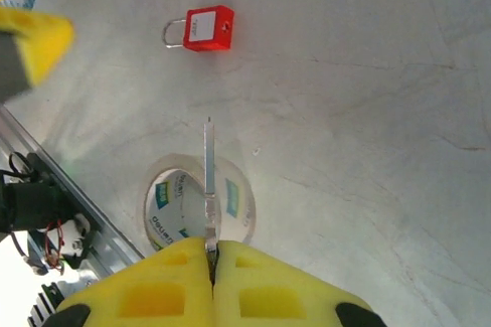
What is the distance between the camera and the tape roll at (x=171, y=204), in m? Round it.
0.38
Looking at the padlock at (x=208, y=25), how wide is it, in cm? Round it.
4
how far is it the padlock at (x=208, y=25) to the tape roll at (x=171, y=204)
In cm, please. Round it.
18
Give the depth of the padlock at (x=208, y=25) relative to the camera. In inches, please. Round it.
15
